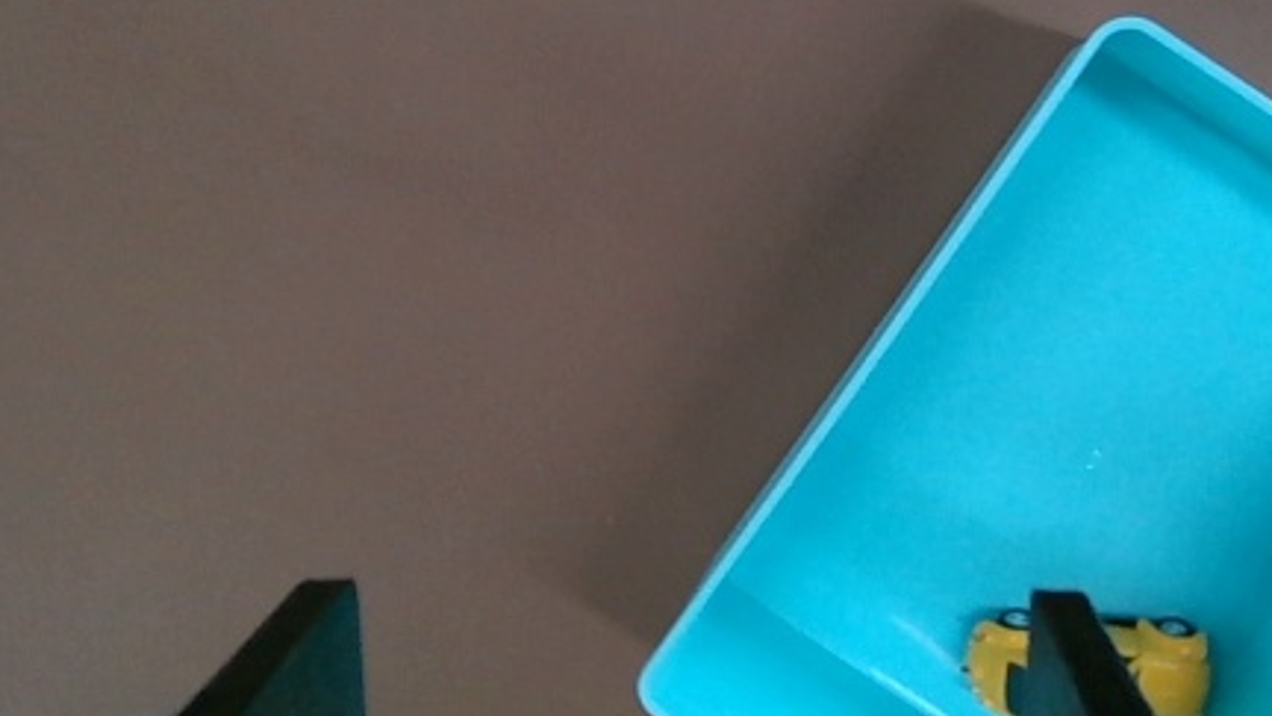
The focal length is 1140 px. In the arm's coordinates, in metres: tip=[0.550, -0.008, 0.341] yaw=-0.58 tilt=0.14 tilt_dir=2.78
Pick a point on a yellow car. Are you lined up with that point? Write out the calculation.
Yellow car: at (1167, 652)
Where the gripper would land: (851, 220)
Offset right in the picture ≈ 0.137 m
Offset up in the picture ≈ -0.183 m
Picture right, in the arm's axes = (cos(yaw), sin(yaw)) = (cos(-0.58), sin(-0.58)) = (0.836, -0.548)
Picture up, in the arm's axes = (-sin(yaw), cos(yaw)) = (0.548, 0.836)
Move = offset right × picture right + offset up × picture up = 0.137 × (0.836, -0.548) + (-0.183) × (0.548, 0.836) = (0.014, -0.228) m
Goal = tip + move = (0.550, -0.008) + (0.014, -0.228) = (0.564, -0.236) m
Length of the move = √(0.014² + (-0.228)²) = 0.228 m
Lined up (within 0.02 m)? 0.228 ≥ 0.02, so no
